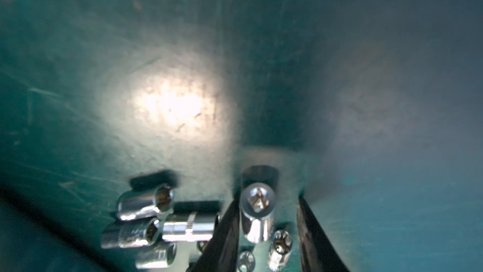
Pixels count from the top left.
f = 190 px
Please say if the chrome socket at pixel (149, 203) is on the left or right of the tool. Left.
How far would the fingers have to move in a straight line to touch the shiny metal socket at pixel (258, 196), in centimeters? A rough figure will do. 2 centimeters.
